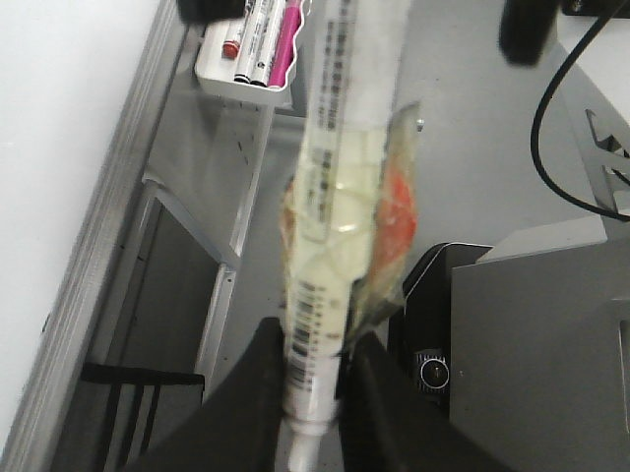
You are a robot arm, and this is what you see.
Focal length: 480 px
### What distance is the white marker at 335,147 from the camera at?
approximately 8.2 cm

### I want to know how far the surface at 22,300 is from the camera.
approximately 21.4 cm

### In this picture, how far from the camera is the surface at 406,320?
approximately 91.3 cm

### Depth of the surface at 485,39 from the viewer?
approximately 131.4 cm

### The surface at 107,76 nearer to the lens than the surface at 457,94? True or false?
true

